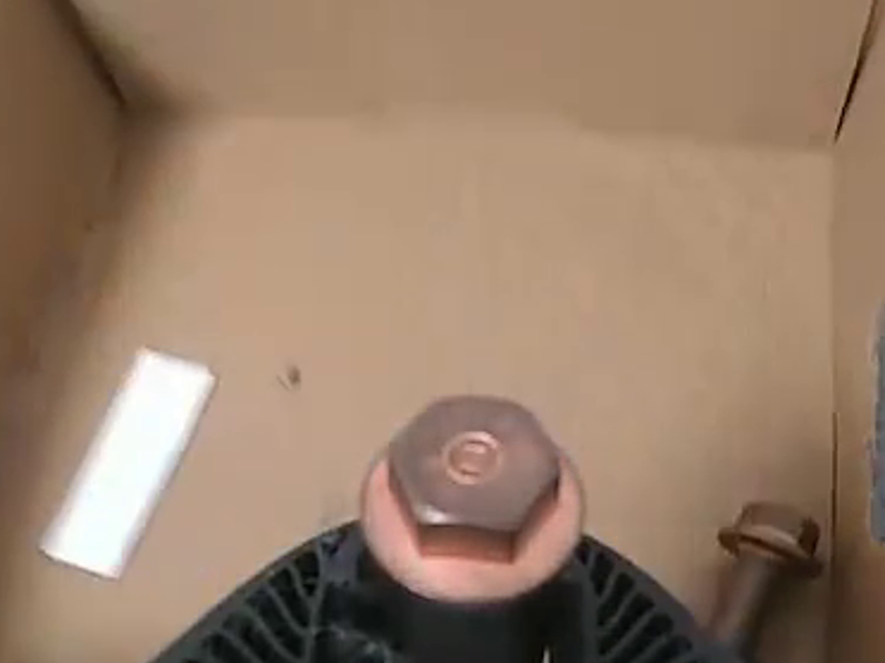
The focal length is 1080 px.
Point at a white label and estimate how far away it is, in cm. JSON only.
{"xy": [127, 463], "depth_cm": 24.0}
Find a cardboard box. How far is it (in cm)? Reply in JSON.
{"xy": [456, 256], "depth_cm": 25.8}
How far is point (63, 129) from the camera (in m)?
0.255
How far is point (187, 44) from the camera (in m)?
0.259
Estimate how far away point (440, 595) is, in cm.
10.7
